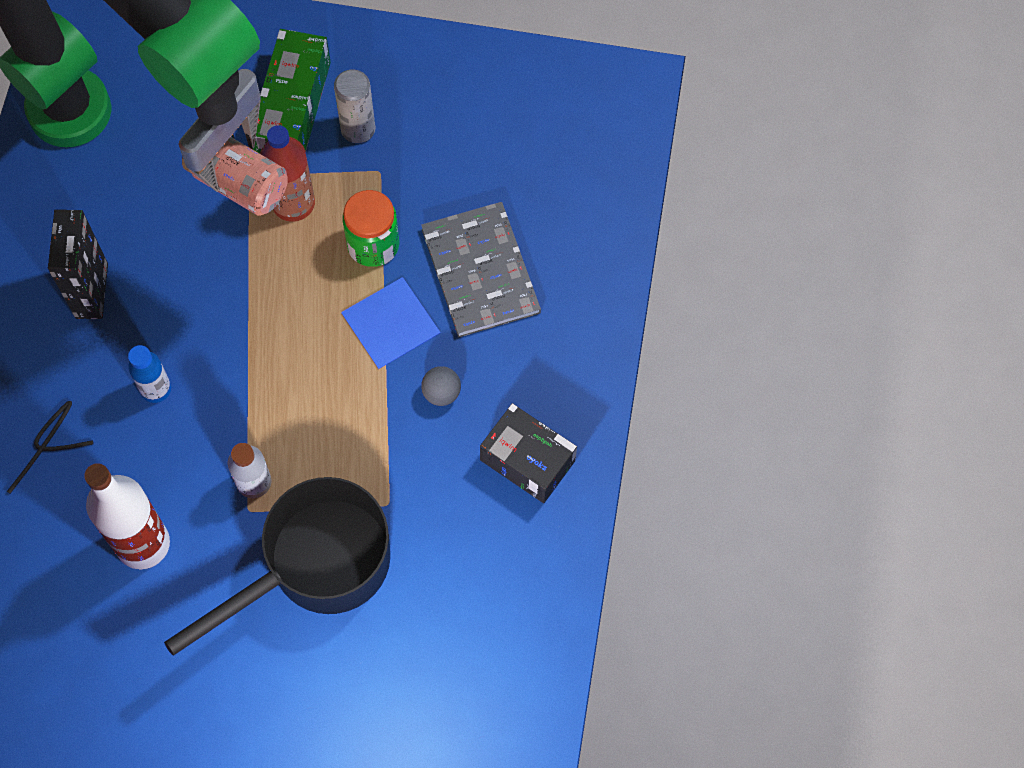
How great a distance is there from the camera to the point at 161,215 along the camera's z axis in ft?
8.504

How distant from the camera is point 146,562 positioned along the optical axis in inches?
93.23

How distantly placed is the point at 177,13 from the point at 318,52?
2.103 feet

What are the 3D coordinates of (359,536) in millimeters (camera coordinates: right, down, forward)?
(-213, 213, 2408)

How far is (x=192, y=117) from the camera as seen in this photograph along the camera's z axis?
265.4 cm

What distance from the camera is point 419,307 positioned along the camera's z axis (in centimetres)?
253.8

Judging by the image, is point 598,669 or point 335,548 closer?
point 335,548

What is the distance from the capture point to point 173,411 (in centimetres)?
247.8

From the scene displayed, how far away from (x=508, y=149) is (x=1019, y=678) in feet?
4.554

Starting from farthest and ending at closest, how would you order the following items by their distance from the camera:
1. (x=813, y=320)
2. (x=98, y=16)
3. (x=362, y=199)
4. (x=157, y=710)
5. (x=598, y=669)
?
(x=813, y=320) → (x=598, y=669) → (x=98, y=16) → (x=362, y=199) → (x=157, y=710)

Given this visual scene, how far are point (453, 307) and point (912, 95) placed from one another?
58.65 inches

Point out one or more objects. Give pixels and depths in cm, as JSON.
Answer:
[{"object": "can", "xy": [354, 106], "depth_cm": 253.4}, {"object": "bottle", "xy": [125, 518], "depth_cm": 220.9}]

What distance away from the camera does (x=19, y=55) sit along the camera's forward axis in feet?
8.050

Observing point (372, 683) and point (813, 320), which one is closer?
point (372, 683)

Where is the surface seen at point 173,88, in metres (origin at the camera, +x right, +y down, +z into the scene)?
(-0.398, -0.348, 2.027)

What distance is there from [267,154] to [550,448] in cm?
57.9

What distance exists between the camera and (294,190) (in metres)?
2.503

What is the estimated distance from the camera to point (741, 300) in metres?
3.414
